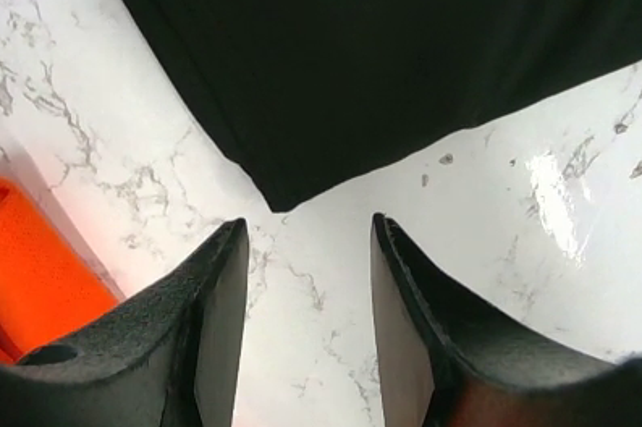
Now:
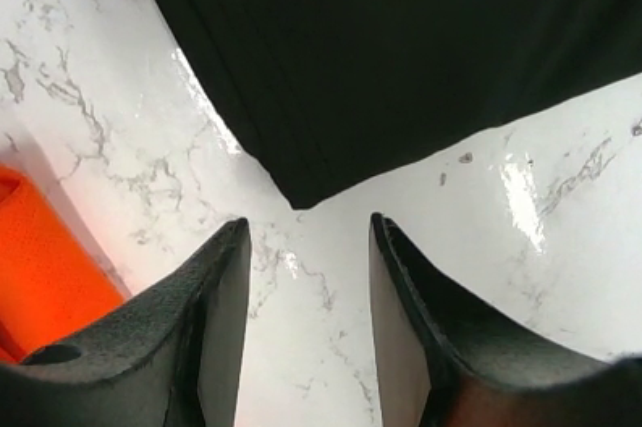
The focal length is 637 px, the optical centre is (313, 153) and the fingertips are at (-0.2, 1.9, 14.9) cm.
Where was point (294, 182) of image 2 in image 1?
[274, 185]
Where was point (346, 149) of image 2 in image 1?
[323, 153]
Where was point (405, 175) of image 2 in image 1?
[384, 177]
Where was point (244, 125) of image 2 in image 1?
[223, 131]
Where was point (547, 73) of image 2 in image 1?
[520, 73]
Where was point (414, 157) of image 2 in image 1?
[391, 159]
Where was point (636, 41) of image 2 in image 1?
[608, 39]
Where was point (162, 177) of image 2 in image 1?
[148, 183]
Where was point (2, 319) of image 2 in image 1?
out of view
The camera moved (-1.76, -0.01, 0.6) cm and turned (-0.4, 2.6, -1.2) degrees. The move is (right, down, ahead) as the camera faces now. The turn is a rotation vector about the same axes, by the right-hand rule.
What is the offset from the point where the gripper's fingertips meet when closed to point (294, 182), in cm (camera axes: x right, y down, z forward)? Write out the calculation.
Same point in image 1: (274, 185)
Lens distortion: small
With the camera's turn undone = (274, 185) rotated by (0.4, -2.6, 1.2) degrees = (244, 180)
Parallax in x = 244 - 294 = -50 px
Pixels from centre = 244 - 313 = -69 px
Depth = (focal length * move right - pixels from centre * move ahead) / parallax = (637 * (-1.76) - (-69) * 0.6) / (-50) = (-1121.12 - (-41.4)) / (-50) = -1079.72 / (-50) = 21.6 cm
Right of the camera = (x - centre x) * depth / focal length = (294 - 313) * 21.6 / 637 = -0.6 cm
Down from the camera = (y - centre y) * depth / focal length = (182 - 153) * 21.6 / 637 = 1.0 cm
Offset = (right, down, depth) - fingertips = (-0.6, 1.0, 21.6) - (-0.2, 1.9, 14.9) = (-0.4, -0.9, 6.7) cm
Between the fingers? no
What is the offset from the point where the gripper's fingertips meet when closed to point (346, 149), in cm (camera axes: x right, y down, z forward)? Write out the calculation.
Same point in image 1: (323, 153)
Lens distortion: small
With the camera's turn undone = (323, 153) rotated by (0.4, -2.6, 1.2) degrees = (294, 148)
Parallax in x = 294 - 346 = -52 px
Pixels from centre = 294 - 313 = -19 px
Depth = (focal length * move right - pixels from centre * move ahead) / parallax = (637 * (-1.76) - (-19) * 0.6) / (-52) = (-1121.12 - (-11.4)) / (-52) = -1109.72 / (-52) = 21.3 cm
Right of the camera = (x - centre x) * depth / focal length = (346 - 313) * 21.3 / 637 = 1.1 cm
Down from the camera = (y - centre y) * depth / focal length = (149 - 153) * 21.3 / 637 = -0.1 cm
Offset = (right, down, depth) - fingertips = (1.1, -0.1, 21.3) - (-0.2, 1.9, 14.9) = (1.3, -2.0, 6.4) cm
Between the fingers? no
